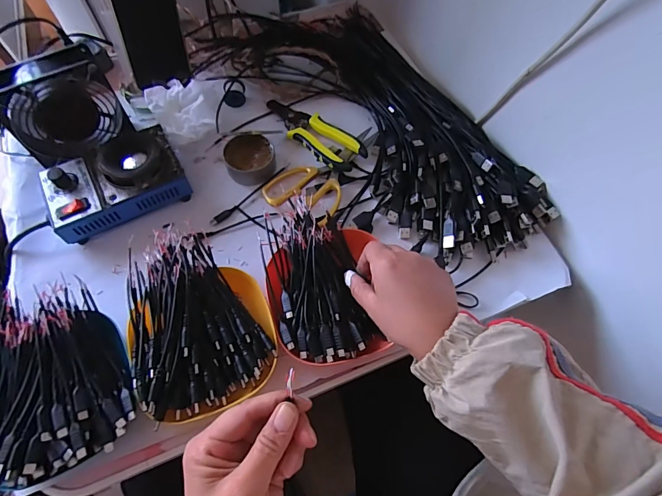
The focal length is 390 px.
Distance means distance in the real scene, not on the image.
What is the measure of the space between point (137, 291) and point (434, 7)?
53.1 cm

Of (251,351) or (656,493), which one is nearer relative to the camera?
(656,493)

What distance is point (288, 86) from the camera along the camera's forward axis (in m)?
0.561

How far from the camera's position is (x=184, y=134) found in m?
0.503

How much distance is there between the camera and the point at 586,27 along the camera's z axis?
13.57 inches

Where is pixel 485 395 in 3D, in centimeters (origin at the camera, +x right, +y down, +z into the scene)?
(11.1, 10.6, 27.8)

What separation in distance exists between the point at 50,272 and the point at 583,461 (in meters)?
0.529

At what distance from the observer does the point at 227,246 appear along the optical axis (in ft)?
1.520

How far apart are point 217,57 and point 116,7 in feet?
0.414

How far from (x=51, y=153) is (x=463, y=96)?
535 millimetres

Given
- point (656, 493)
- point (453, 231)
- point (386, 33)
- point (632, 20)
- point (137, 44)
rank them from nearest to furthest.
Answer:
point (656, 493), point (632, 20), point (453, 231), point (137, 44), point (386, 33)

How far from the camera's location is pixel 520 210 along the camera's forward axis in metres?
0.451

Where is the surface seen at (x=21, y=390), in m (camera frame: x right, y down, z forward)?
(-0.272, 0.126, 0.345)

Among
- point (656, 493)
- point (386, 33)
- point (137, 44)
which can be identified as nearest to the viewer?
point (656, 493)

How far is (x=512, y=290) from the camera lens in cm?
43.9

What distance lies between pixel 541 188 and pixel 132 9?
557 mm

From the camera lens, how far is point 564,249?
1.533ft

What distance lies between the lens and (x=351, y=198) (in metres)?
0.487

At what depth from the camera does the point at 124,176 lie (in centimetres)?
44.6

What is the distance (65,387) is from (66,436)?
0.044 m

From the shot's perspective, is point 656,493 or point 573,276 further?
point 573,276

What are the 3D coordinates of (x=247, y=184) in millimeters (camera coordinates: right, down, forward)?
(-106, -81, 502)

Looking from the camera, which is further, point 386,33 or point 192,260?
point 386,33
